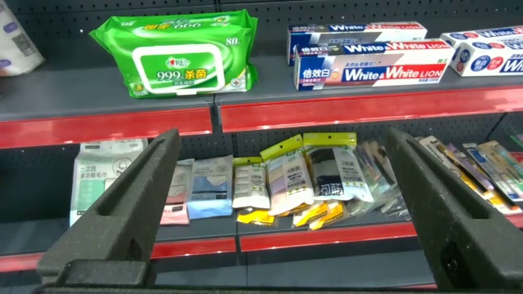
How far from the camera would you say the green wipes pack is?
A: 51.8 centimeters B: 35.2 centimeters
B

For the green wipes pack, is its width over 6 centimeters?
A: Yes B: No
A

Let me know the length of the green wipes pack.
A: 51.5 centimeters B: 30.6 centimeters C: 18.2 centimeters D: 10.8 centimeters
C

